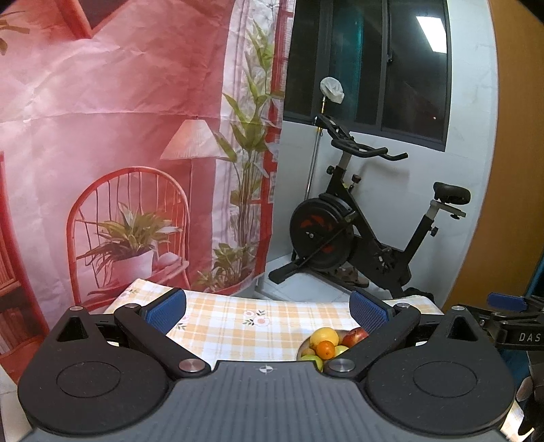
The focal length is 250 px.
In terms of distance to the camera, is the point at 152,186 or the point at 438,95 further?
the point at 438,95

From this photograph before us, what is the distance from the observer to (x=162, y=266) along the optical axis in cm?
75.0

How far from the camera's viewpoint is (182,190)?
2.418ft

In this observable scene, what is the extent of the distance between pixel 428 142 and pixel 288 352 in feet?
4.800

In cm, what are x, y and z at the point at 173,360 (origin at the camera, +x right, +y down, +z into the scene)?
(-2.6, 3.7, 6.1)

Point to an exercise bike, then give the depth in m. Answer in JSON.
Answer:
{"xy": [364, 225], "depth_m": 1.345}

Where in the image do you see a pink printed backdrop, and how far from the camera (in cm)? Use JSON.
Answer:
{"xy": [119, 153], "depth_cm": 52.4}

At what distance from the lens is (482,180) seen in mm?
1012

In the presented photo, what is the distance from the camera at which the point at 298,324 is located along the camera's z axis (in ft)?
1.868

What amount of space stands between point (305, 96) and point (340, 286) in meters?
1.400

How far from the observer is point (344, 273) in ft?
5.350

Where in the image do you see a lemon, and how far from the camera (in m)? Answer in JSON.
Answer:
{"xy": [325, 336], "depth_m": 0.463}

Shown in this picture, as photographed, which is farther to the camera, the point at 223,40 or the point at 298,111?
the point at 298,111

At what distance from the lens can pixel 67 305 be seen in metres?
0.491

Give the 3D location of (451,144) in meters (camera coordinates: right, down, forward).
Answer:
(1.052, -0.493, 1.108)

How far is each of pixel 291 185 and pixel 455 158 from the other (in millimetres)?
1091

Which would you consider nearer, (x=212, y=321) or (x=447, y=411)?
(x=447, y=411)

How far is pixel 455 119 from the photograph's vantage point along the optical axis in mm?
1049

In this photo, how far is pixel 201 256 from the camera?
35.57 inches

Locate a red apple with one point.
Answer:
(355,337)

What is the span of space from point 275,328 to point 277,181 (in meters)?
1.183
